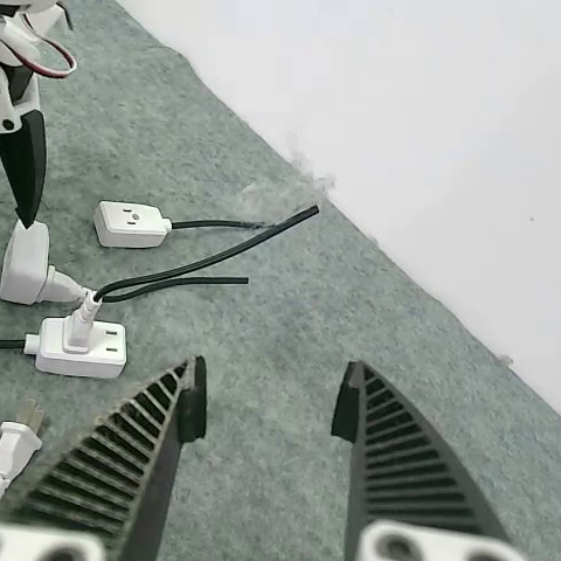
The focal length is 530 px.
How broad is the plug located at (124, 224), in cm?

about 3.3 centimeters

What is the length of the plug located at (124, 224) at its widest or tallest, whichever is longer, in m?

about 0.056 meters

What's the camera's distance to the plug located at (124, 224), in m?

about 0.381 meters

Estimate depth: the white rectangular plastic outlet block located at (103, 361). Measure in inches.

about 12.1 inches

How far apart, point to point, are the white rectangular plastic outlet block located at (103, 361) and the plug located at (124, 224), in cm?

about 11.5 centimeters

